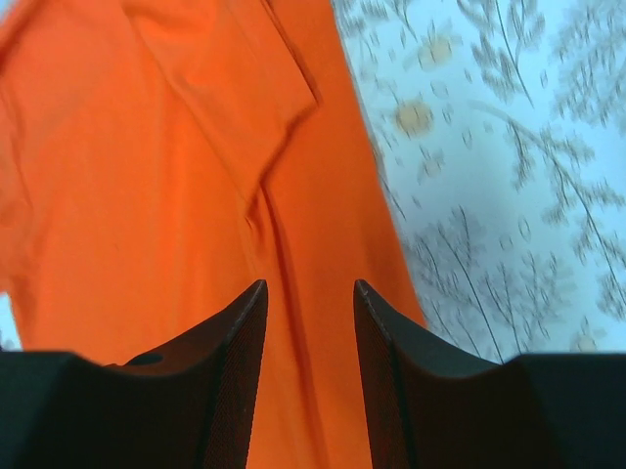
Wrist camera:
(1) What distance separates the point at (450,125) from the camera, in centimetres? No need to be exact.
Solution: Close to 21 centimetres.
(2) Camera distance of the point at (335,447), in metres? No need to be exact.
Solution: 0.23 metres, roughly.
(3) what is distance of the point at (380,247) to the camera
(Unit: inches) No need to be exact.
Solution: About 9 inches from the camera.
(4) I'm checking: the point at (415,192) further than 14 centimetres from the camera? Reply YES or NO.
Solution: YES
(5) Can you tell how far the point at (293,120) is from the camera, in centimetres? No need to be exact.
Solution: I'd say 23 centimetres.
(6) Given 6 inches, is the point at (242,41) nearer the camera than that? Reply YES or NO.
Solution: NO
